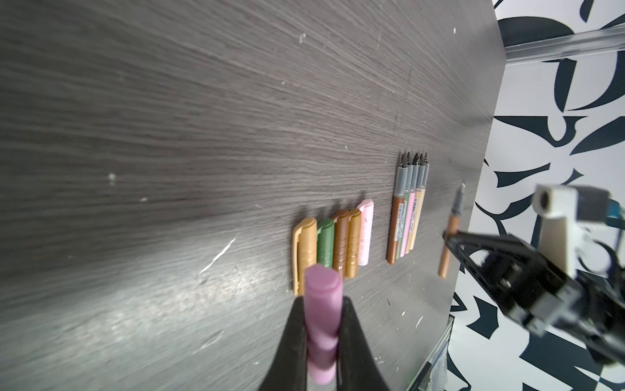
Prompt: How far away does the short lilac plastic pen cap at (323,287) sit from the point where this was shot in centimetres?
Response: Approx. 6.8 centimetres

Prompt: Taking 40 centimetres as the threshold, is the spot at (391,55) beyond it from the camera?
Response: No

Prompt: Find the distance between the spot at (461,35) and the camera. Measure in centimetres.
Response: Approx. 30.7 centimetres

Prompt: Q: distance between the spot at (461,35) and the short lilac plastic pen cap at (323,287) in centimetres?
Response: Approx. 38.6 centimetres

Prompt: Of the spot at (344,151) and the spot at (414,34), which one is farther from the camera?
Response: The spot at (414,34)

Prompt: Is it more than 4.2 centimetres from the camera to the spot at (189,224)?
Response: Yes

